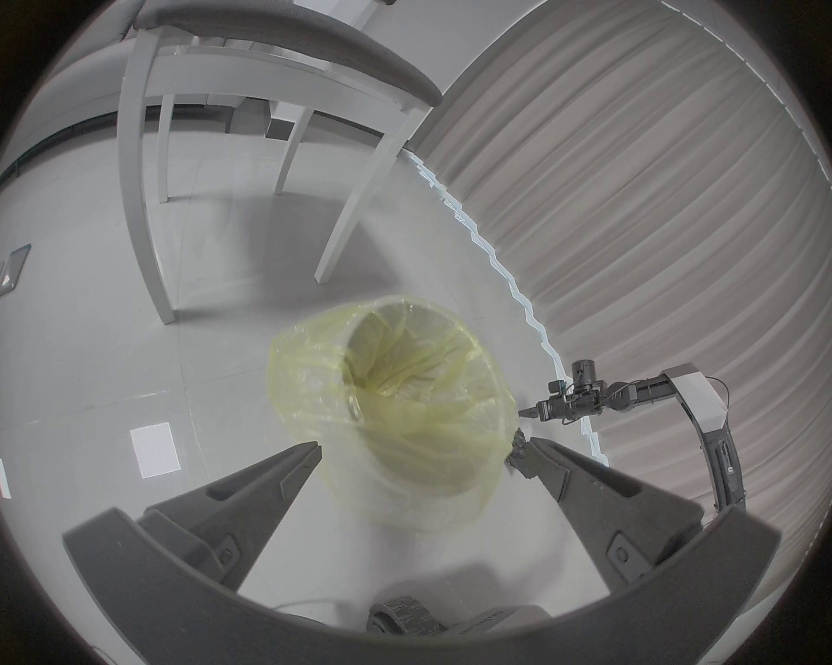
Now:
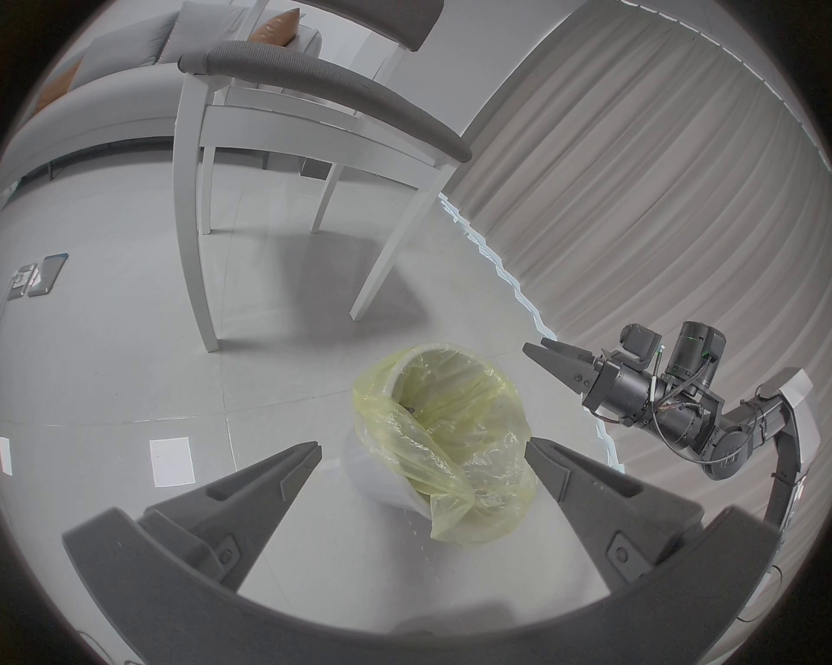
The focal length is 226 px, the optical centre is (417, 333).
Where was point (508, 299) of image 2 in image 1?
[484, 264]
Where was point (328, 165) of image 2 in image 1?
[291, 124]
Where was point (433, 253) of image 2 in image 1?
[405, 216]
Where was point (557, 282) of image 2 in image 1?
[534, 249]
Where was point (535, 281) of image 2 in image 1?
[511, 247]
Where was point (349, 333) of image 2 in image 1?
[314, 296]
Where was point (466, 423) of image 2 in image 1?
[437, 384]
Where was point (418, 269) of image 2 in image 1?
[389, 232]
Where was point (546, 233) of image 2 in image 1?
[524, 199]
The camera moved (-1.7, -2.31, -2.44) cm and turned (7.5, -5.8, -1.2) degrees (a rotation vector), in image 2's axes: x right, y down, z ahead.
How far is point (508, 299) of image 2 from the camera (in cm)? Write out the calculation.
In image 1: (484, 264)
Lens distortion: small
Without the rotation = (484, 264) rotated by (-7.5, 5.8, 1.2) degrees = (508, 295)
Shift in y = 295 - 299 = -4 px, too small to triangulate
Depth ≈ 125.6 cm
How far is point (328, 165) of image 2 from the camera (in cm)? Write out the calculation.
In image 1: (291, 124)
Lens distortion: too large to triangulate
Depth ≈ 87.8 cm
